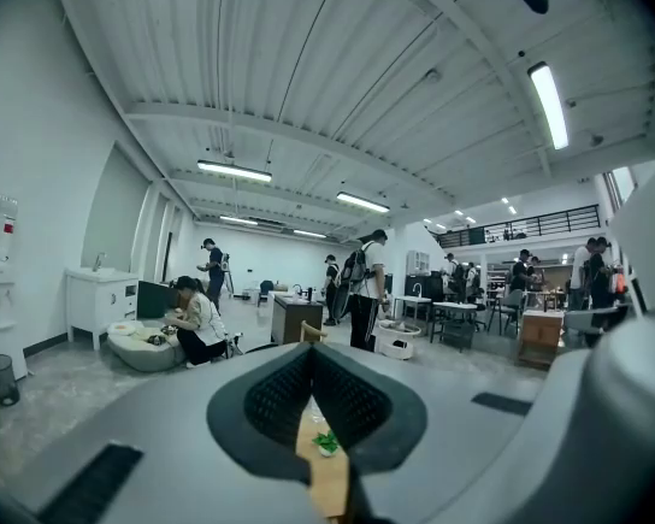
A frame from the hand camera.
Q1. Checking: how far is point [424, 360] from my camera right now?
A1. About 7.7 feet.

Q2. In terms of depth, which comes first from the camera: point [189, 329] or point [275, 231]?
A2. Point [189, 329] is closest.

Q3. Point [199, 221] is how far from the camera?
A3. I'd estimate 13.5 feet.

Q4. Measure the straight-line distance from point [284, 260] to point [452, 163].
A4. Around 13.8 feet.

Q5. How far is it from point [424, 360] over to point [189, 329]?
A5. About 9.8 feet, straight-line.

Q6. Range to point [145, 302]?
A6. Around 6.4 feet.

Q7. Is point [452, 163] more remote from the camera than point [284, 260]? Return a boolean.
A7. False

Q8. Distance from point [275, 231] to point [145, 302]?
A8. Close to 11.0 feet.

